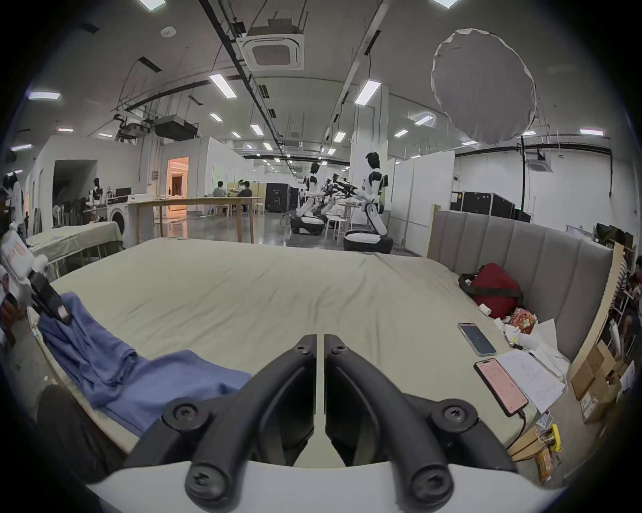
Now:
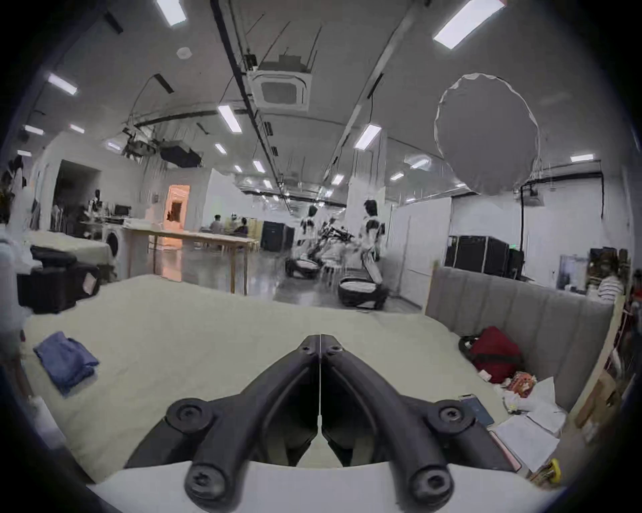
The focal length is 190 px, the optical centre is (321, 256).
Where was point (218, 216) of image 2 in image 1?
[220, 183]
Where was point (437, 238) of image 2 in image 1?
[441, 191]
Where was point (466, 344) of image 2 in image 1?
[466, 281]
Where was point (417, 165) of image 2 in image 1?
[421, 122]
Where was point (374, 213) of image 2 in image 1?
[377, 166]
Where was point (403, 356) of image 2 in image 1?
[404, 286]
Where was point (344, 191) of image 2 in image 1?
[346, 149]
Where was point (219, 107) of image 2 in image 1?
[210, 76]
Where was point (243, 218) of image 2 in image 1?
[245, 182]
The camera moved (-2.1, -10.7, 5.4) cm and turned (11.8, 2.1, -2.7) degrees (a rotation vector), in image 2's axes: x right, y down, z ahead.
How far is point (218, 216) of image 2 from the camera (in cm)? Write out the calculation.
Same point in image 1: (220, 183)
Lens distortion: too large to triangulate
Depth by eye ~ 587.3 cm
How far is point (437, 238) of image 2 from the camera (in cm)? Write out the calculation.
Same point in image 1: (441, 191)
Lens distortion: too large to triangulate
Depth by eye ~ 250.9 cm
